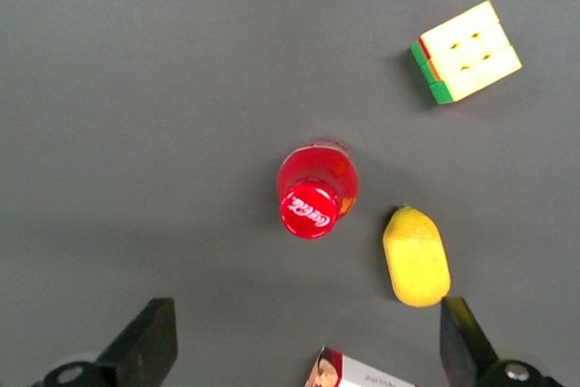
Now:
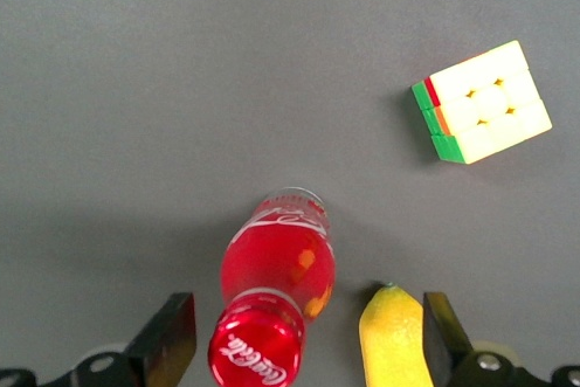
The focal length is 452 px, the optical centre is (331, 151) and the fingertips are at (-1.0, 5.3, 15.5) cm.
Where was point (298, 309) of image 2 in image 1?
[332, 189]
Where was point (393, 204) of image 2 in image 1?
[403, 143]
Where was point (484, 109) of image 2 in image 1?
[466, 57]
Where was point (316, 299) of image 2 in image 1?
[346, 199]
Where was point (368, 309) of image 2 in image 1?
[389, 225]
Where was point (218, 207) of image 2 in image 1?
[263, 156]
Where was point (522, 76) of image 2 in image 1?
[494, 28]
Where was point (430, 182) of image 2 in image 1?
[432, 123]
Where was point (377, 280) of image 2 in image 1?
[394, 205]
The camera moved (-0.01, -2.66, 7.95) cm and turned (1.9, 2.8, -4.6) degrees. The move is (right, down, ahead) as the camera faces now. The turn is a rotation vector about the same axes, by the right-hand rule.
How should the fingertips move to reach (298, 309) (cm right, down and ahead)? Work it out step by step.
In image 1: (332, 189)
Lens distortion: small
With the camera's turn undone = (332, 189) rotated by (-1.9, -2.8, 4.6) degrees = (306, 203)
Shift in y = 203 - 309 = -106 px
Pixels from centre = 203 - 151 = 52 px
Depth = (focal length × move down - pixels from centre × move ahead) / shift = (452 × (-2.66) - 52 × 7.95) / (-106) = (-1202.32 - 413.4) / (-106) = -1615.72 / (-106) = 15.2 cm
Right of the camera = (x - centre x) × depth / focal length = (298 - 331) × 15.2 / 452 = -1.1 cm
Down from the camera = (y - centre y) × depth / focal length = (309 - 151) × 15.2 / 452 = 5.3 cm
From the fingertips = (right, down, depth) - fingertips = (-1.1, 5.3, 15.2) - (-1.0, 5.3, 15.5) = (-0.1, 0.0, -0.3) cm
Between the fingers? yes
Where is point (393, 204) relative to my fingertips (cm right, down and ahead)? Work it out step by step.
In image 1: (403, 143)
Lens distortion: small
With the camera's turn undone = (403, 143) rotated by (-1.9, -2.8, 4.6) degrees = (380, 163)
Shift in y = 163 - 204 = -41 px
Pixels from centre = 163 - 151 = 12 px
Depth = (focal length × move down - pixels from centre × move ahead) / shift = (452 × (-2.66) - 12 × 7.95) / (-41) = (-1202.32 - 95.4) / (-41) = -1297.72 / (-41) = 31.7 cm
Right of the camera = (x - centre x) × depth / focal length = (393 - 331) × 31.7 / 452 = 4.3 cm
Down from the camera = (y - centre y) × depth / focal length = (204 - 151) × 31.7 / 452 = 3.7 cm
From the fingertips = (right, down, depth) - fingertips = (4.3, 3.7, 31.7) - (-1.0, 5.3, 15.5) = (5.3, -1.6, 16.2) cm
Between the fingers? no
